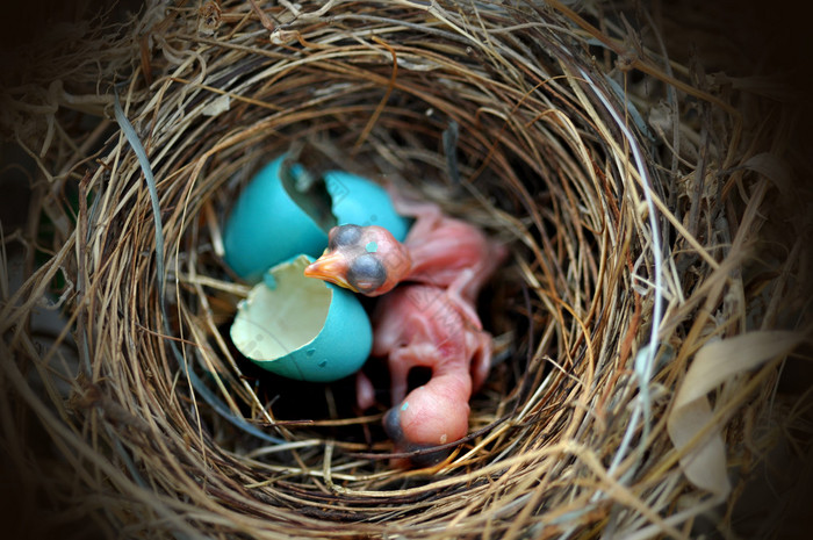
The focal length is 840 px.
> Give me the range from the camera to the eggshell fragment located at column 302, row 326. Tell me briefly.
That's 15.3cm.
> Give me the range from the camera to the dry leaf located at column 699, row 407. Tell me briefly.
That's 12.1cm.
> Give me the range from the camera to the turquoise eggshell located at column 293, row 225. Tell me briefly.
That's 15.2cm.
